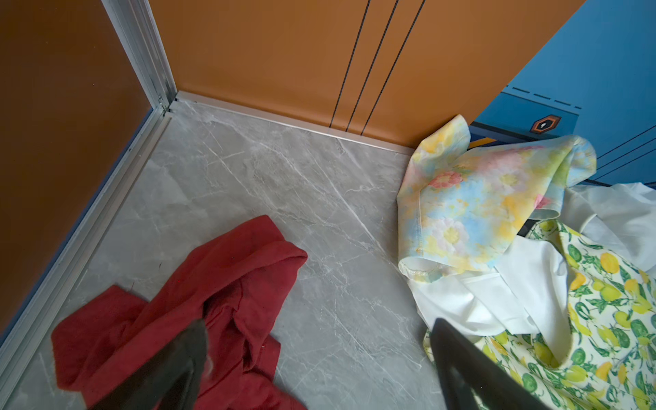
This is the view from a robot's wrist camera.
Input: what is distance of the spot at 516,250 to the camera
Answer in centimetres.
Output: 31.2
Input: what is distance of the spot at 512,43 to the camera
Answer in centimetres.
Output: 35.2
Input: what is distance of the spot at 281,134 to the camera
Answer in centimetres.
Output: 44.4
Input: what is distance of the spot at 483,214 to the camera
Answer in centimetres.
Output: 32.6
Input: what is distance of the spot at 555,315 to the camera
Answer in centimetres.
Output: 28.2
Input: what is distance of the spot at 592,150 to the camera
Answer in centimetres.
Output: 40.7
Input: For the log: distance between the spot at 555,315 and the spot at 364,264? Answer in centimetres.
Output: 23.8
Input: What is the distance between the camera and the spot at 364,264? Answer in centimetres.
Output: 35.7
